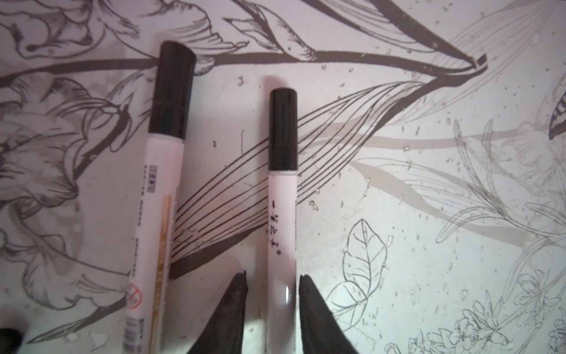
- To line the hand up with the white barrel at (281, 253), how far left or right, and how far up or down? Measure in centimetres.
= right: 0.5, up: 1.7
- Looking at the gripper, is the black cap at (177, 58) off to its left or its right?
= left
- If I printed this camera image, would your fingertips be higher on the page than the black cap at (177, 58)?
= no
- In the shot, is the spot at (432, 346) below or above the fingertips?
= below
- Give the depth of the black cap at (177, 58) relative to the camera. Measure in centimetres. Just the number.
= 8.0
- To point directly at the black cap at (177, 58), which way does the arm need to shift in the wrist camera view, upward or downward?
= up
